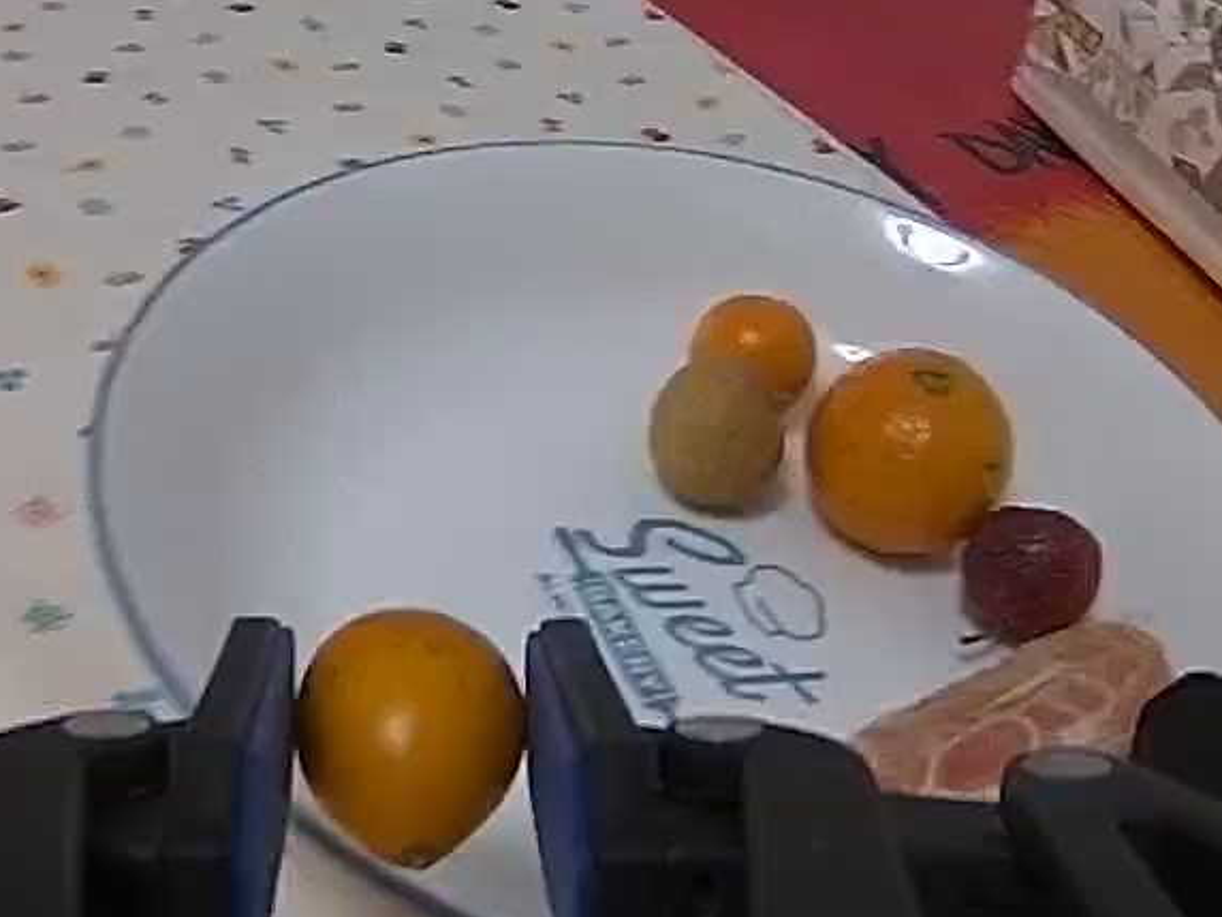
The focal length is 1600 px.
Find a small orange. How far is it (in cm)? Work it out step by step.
Pixel: (406, 732)
Edge pixels: (411, 610), (411, 868)
Span in the image = 868 - 610 = 258 px
True span ≈ 2.5 cm
Depth = focal length · true span / span in the image = 1600 · 2.5 / 258 = 15.5 cm
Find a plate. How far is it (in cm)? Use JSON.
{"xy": [268, 349], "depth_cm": 28.0}
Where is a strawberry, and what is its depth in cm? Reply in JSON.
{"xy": [1030, 571], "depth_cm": 25.6}
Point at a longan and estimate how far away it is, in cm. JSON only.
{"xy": [714, 432], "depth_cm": 28.2}
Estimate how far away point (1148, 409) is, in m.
0.29
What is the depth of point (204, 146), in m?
0.39
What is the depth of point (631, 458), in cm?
29.9
